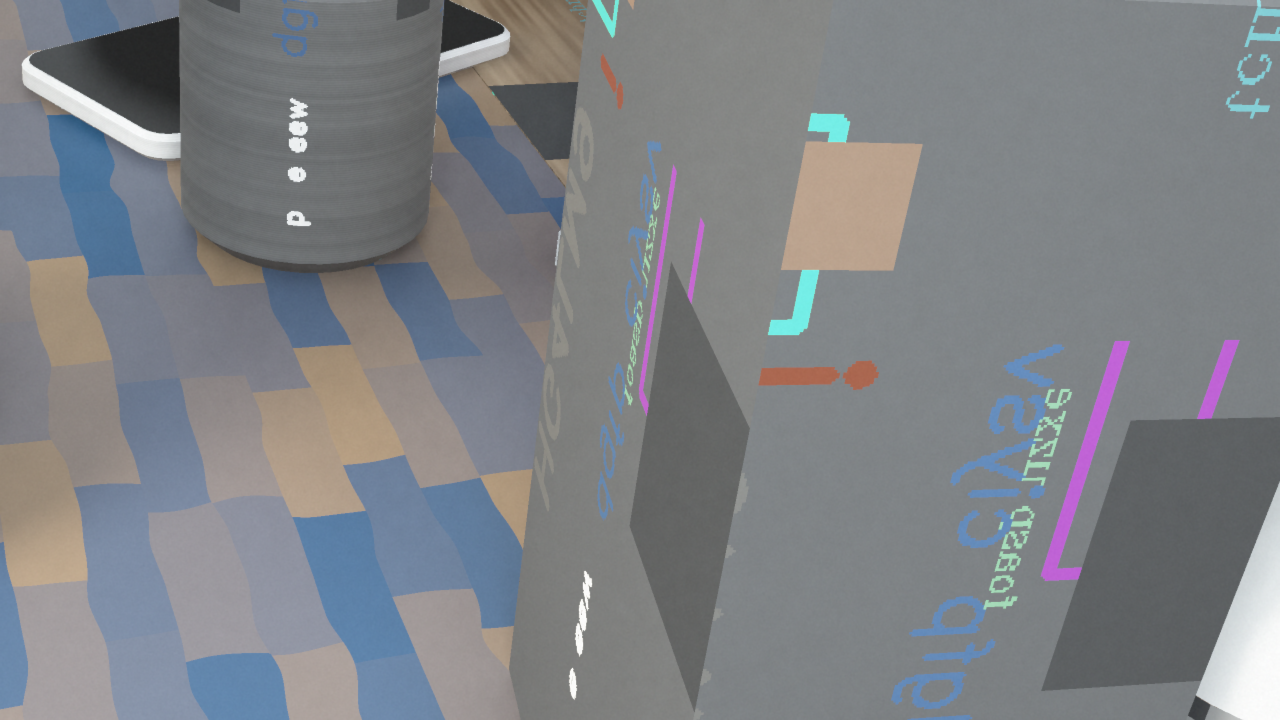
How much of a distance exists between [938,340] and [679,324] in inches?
1.52

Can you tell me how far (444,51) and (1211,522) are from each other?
1.267ft

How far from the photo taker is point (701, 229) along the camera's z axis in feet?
0.685

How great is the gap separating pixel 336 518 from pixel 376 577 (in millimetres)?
21

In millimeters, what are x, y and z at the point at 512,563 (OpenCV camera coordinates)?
(-26, 42, 362)

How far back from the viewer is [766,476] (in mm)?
196

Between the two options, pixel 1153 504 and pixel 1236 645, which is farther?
pixel 1236 645

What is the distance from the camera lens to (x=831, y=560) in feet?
0.673

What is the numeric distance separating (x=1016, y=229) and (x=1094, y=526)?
0.045 meters

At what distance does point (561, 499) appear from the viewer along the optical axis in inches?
11.28

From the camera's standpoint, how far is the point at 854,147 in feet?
0.576

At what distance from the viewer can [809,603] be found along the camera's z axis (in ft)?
0.683

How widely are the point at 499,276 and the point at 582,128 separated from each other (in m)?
0.195

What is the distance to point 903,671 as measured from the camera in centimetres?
21.8

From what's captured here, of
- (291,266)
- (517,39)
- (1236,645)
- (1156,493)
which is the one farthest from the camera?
(517,39)

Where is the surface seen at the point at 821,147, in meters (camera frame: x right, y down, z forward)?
(0.018, -0.021, 0.175)

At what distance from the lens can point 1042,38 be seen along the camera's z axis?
17.4 cm

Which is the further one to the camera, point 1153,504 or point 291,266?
point 291,266

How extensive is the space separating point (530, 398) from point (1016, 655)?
20.9 centimetres

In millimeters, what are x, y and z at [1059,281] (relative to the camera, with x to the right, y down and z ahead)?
(45, -8, 190)

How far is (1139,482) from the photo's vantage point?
20.9 cm

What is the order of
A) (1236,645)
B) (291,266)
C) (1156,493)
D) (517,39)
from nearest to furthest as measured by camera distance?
(1156,493) < (1236,645) < (291,266) < (517,39)

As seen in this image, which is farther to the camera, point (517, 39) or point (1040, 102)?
point (517, 39)
